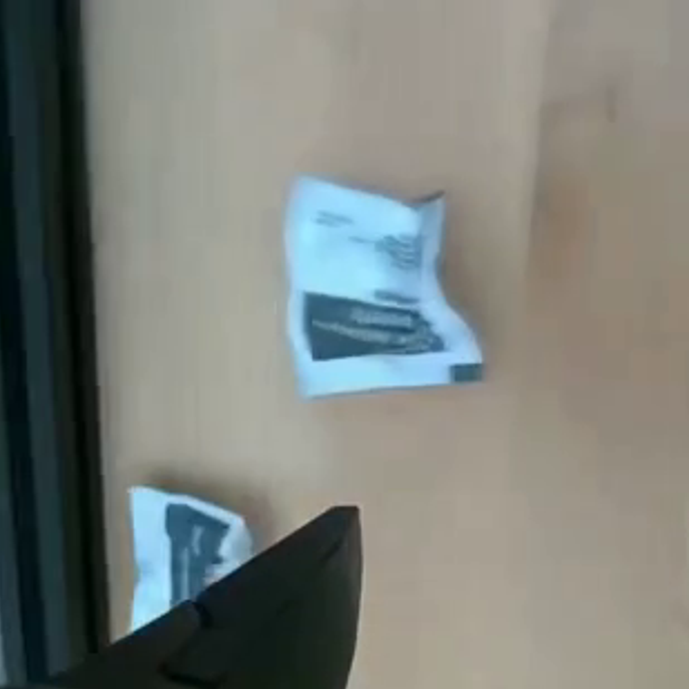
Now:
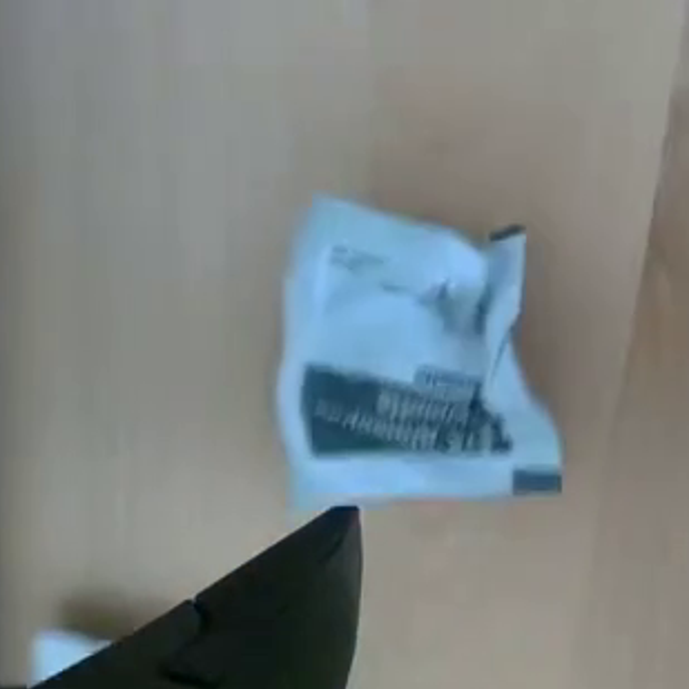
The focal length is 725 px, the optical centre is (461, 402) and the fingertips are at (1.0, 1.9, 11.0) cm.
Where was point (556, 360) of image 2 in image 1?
[472, 283]
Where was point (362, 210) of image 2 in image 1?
[333, 186]
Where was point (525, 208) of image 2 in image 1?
[441, 179]
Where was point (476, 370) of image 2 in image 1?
[416, 292]
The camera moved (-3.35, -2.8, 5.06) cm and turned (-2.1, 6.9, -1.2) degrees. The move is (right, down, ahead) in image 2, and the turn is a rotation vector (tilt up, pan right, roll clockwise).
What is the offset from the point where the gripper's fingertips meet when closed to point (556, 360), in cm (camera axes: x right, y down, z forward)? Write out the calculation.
In image 1: (472, 283)
Lens distortion: small
With the camera's turn undone = (472, 283) rotated by (2.1, -6.9, 1.2) degrees = (387, 254)
Disparity in x = 387 - 556 = -169 px
Pixels from centre = 387 - 461 = -74 px
Depth = (focal length * move right - pixels from centre * move ahead) / disparity = (725 * (-3.35) - (-74) * 5.06) / (-169) = (-2428.75 - (-374.44)) / (-169) = -2054.31 / (-169) = 12.2 cm
Right of the camera = (x - centre x) * depth / focal length = (556 - 461) * 12.2 / 725 = 1.6 cm
Down from the camera = (y - centre y) * depth / focal length = (360 - 402) * 12.2 / 725 = -0.7 cm
Offset = (right, down, depth) - fingertips = (1.6, -0.7, 12.2) - (1.0, 1.9, 11.0) = (0.6, -2.6, 1.2) cm
Would closing now pinch that exact spot? no
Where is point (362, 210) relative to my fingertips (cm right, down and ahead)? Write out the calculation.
In image 1: (333, 186)
Lens distortion: small
With the camera's turn undone = (333, 186) rotated by (2.1, -6.9, 1.2) degrees = (244, 146)
Disparity in x = 244 - 362 = -118 px
Pixels from centre = 244 - 461 = -217 px
Depth = (focal length * move right - pixels from centre * move ahead) / disparity = (725 * (-3.35) - (-217) * 5.06) / (-118) = (-2428.75 - (-1098.02)) / (-118) = -1330.73 / (-118) = 11.3 cm
Right of the camera = (x - centre x) * depth / focal length = (362 - 461) * 11.3 / 725 = -1.5 cm
Down from the camera = (y - centre y) * depth / focal length = (210 - 402) * 11.3 / 725 = -3.0 cm
Offset = (right, down, depth) - fingertips = (-1.5, -3.0, 11.3) - (1.0, 1.9, 11.0) = (-2.5, -4.9, 0.3) cm
Would closing now pinch that exact spot? no
